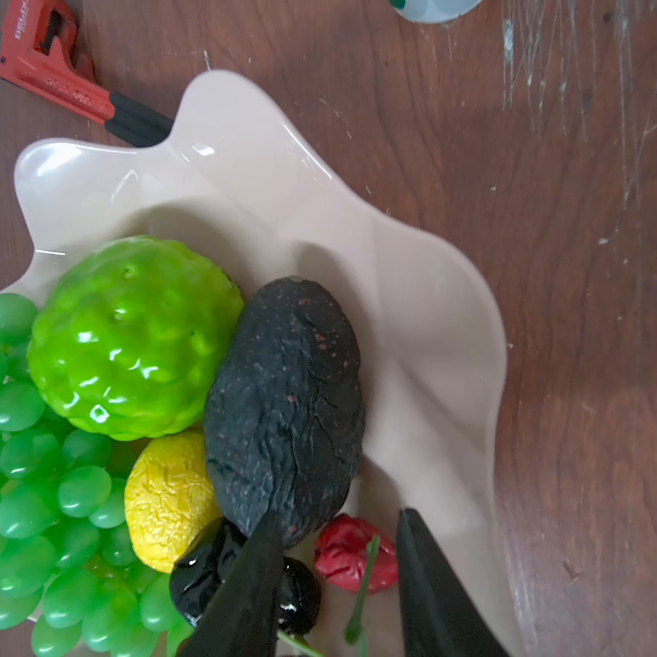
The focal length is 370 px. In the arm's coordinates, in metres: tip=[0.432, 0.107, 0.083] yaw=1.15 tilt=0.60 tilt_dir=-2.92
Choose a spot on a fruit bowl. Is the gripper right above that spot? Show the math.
Fruit bowl: pixel (432, 318)
Going straight down, the gripper lands at: (382, 465)
Offset right in the picture ≈ 0.022 m
Offset up in the picture ≈ 0.051 m
Picture right, in the arm's axes = (cos(yaw), sin(yaw)) = (cos(1.15), sin(1.15)) = (0.408, 0.913)
Picture up, in the arm's axes = (-sin(yaw), cos(yaw)) = (-0.913, 0.408)
Move = offset right * picture right + offset up * picture up = 0.022 * (0.408, 0.913) + 0.051 * (-0.913, 0.408) = (-0.038, 0.041) m
Target = tip + move = (0.432, 0.107) + (-0.038, 0.041) = (0.394, 0.148) m
Distance to move = sqrt((-0.038)^2 + 0.041^2) = 0.056 m
Lined up (within 0.02 m)? 0.056 >= 0.02, so no
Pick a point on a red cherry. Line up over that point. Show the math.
Red cherry: pixel (352, 554)
Going straight down, the gripper lands at: (382, 465)
Offset right in the picture ≈ -0.006 m
Offset up in the picture ≈ -0.023 m
Picture right, in the arm's axes = (cos(yaw), sin(yaw)) = (cos(1.15), sin(1.15)) = (0.408, 0.913)
Picture up, in the arm's axes = (-sin(yaw), cos(yaw)) = (-0.913, 0.408)
Move = offset right * picture right + offset up * picture up = -0.006 * (0.408, 0.913) + (-0.023) * (-0.913, 0.408) = (0.019, -0.015) m
Target = tip + move = (0.432, 0.107) + (0.019, -0.015) = (0.451, 0.092) m
Distance to move = sqrt(0.019^2 + (-0.015)^2) = 0.024 m
Lined up to begin with (within 0.02 m)? 0.024 >= 0.02, so no
